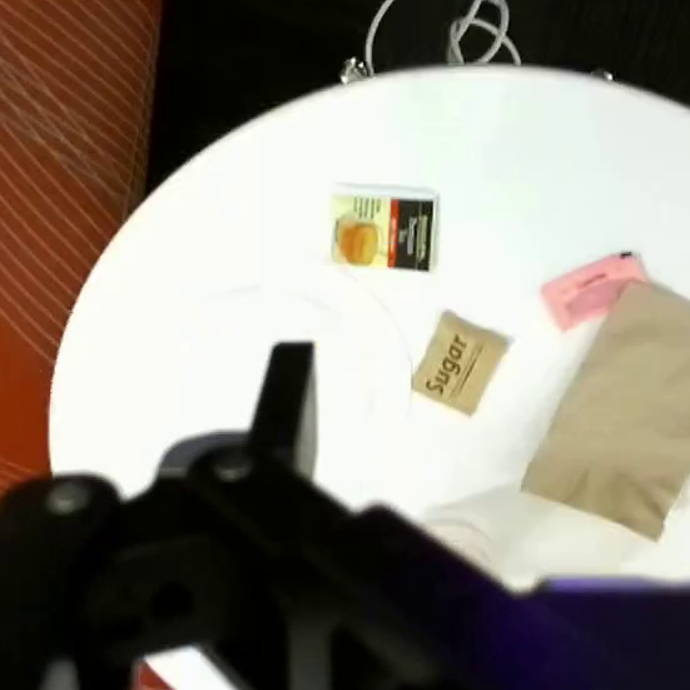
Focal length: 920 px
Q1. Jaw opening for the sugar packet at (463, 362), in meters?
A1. about 0.047 meters

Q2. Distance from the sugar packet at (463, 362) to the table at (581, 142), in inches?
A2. about 6.4 inches

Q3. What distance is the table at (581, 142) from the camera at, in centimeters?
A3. about 54.5 centimeters

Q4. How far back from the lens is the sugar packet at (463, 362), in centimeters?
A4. about 60.4 centimeters

